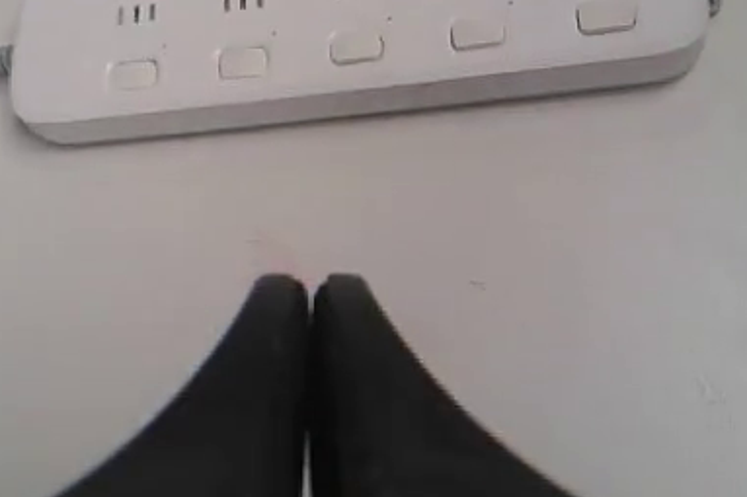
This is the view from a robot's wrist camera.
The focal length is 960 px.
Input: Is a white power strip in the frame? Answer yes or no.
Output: Yes.
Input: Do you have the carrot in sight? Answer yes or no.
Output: No.
